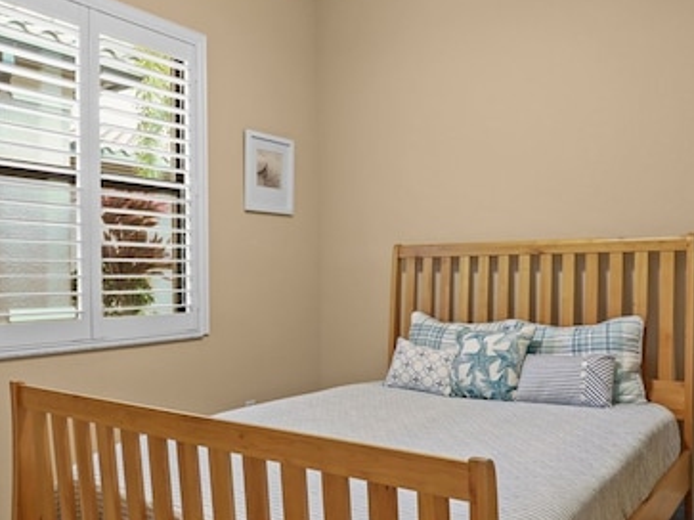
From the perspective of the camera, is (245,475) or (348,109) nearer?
(245,475)

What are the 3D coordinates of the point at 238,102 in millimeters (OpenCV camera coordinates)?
(-566, -824, 3499)

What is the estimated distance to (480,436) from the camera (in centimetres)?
222

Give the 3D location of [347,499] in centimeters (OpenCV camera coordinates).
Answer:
(0, 46, 129)

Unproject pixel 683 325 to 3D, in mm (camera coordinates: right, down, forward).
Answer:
(1445, 282, 2850)

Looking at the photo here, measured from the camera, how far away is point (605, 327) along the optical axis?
285 cm

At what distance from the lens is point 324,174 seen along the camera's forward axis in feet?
13.2

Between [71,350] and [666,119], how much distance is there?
2708 millimetres

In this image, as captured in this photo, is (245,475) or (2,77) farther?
(2,77)

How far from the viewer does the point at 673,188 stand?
2.91 meters

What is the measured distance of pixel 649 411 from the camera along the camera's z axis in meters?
2.57

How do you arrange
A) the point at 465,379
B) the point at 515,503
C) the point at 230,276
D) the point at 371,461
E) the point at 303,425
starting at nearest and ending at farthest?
1. the point at 371,461
2. the point at 515,503
3. the point at 303,425
4. the point at 465,379
5. the point at 230,276

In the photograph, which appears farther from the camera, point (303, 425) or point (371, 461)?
point (303, 425)

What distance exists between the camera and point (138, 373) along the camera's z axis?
9.79ft

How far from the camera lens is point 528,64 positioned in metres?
3.29

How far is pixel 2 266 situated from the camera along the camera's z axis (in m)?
2.50

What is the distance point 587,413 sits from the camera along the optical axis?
251 centimetres

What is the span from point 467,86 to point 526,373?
154 cm

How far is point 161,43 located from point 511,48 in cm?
170

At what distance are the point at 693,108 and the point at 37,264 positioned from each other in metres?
2.79

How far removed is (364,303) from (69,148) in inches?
71.2

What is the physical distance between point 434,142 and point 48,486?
248 centimetres

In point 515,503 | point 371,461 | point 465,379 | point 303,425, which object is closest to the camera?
point 371,461
